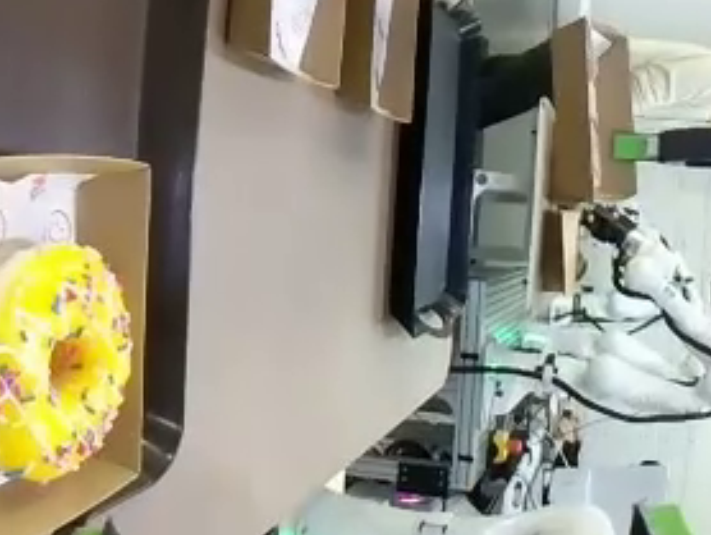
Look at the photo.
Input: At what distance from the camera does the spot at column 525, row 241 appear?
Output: 275.0 centimetres
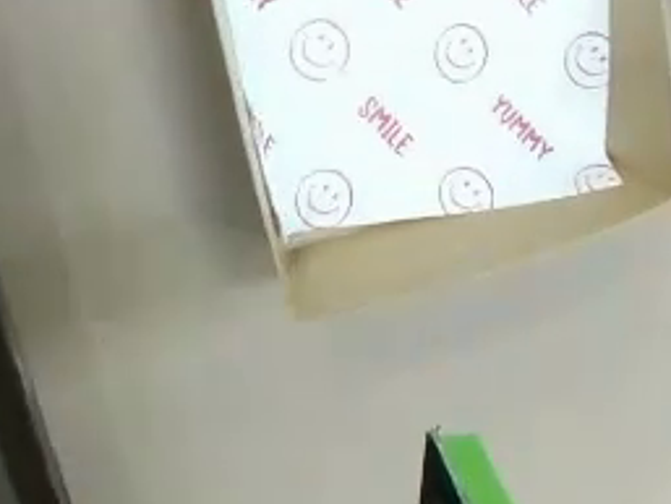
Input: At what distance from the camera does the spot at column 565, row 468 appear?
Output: 34.1 centimetres
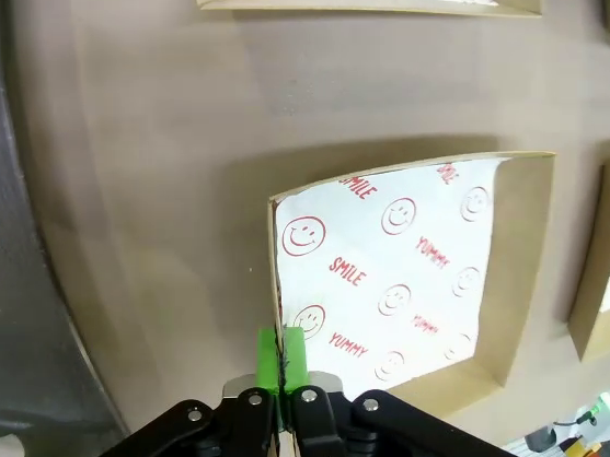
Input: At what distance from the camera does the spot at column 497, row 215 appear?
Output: 18.5 centimetres
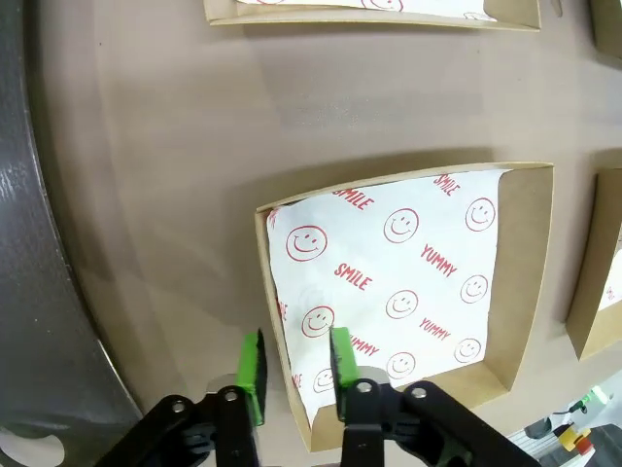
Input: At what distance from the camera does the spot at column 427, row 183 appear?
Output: 15.1 centimetres
